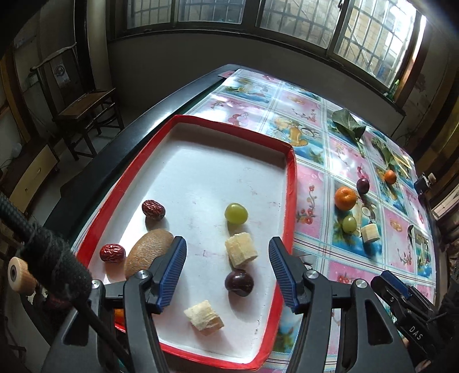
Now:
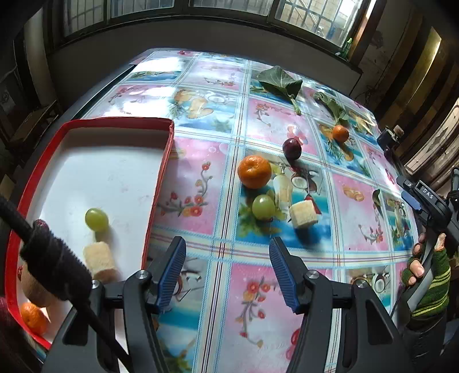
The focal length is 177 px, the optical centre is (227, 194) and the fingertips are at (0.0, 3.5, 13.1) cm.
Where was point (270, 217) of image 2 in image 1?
[351, 232]
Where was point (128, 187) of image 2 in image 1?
[257, 192]
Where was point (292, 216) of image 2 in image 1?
[363, 233]
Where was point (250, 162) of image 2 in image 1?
[346, 192]
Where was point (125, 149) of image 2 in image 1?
[244, 157]
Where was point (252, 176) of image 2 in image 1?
[347, 202]
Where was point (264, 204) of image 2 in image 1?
[351, 222]
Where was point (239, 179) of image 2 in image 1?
[335, 202]
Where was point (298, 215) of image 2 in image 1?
[368, 232]
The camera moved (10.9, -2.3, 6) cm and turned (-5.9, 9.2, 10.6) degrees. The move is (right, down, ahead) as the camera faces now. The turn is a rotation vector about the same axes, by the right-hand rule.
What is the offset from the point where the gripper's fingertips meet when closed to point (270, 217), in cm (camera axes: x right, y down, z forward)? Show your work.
Match in image 1: (351, 232)
Lens distortion: too large to triangulate
Depth ≈ 17.8 cm
Right of the camera ≈ 4.5 cm
Down from the camera ≈ 2.4 cm
From the fingertips = (right, down, depth) − fingertips = (4.5, 2.4, 17.8) − (0.0, 3.5, 13.1) = (4.5, -1.1, 4.7) cm
Is that point where the fingertips would close? no
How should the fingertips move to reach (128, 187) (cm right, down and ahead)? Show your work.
Match in image 1: (257, 192)
Lens distortion: too large to triangulate
Depth ≈ 17.4 cm
Right of the camera ≈ -11.0 cm
Down from the camera ≈ -0.7 cm
From the fingertips = (right, down, depth) − fingertips = (-11.0, -0.7, 17.4) − (0.0, 3.5, 13.1) = (-11.0, -4.2, 4.3) cm
Is that point where the fingertips would close? no
